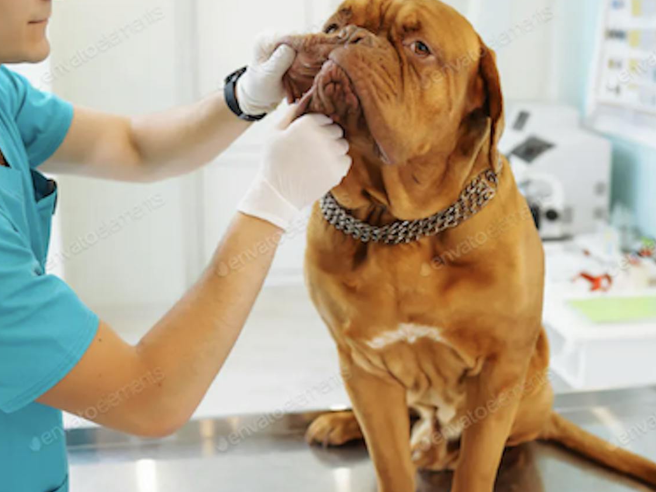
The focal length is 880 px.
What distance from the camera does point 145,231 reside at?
5.00 meters

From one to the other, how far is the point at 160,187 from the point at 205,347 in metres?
3.93

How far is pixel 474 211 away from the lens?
3.81 feet

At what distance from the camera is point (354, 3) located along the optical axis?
44.6 inches

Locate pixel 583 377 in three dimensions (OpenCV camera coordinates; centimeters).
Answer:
(79, 41, 277)

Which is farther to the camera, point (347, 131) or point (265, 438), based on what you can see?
point (265, 438)

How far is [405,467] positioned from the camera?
1.30 m

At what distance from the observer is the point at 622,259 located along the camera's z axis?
3340 millimetres

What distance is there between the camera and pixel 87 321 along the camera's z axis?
1.06m

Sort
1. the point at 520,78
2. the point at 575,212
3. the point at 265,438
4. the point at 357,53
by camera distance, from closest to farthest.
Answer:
1. the point at 357,53
2. the point at 265,438
3. the point at 575,212
4. the point at 520,78

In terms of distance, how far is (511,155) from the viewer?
12.8ft

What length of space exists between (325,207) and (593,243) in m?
2.66

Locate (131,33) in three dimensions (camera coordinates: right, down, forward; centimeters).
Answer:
(-106, -115, 470)

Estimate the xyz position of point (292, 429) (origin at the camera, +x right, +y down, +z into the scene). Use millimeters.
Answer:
(-68, 347, 1678)

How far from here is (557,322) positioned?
2816 mm

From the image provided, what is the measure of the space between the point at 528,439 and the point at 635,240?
93.8 inches

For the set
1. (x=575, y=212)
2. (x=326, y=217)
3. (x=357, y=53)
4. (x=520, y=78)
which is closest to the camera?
(x=357, y=53)

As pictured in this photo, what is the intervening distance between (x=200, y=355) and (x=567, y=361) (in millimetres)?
2026

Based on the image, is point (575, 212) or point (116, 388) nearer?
point (116, 388)

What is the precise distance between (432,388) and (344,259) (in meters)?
0.27

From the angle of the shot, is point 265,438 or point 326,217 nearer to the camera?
point 326,217

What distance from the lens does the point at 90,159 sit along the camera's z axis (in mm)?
1622

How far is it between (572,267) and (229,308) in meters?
2.47
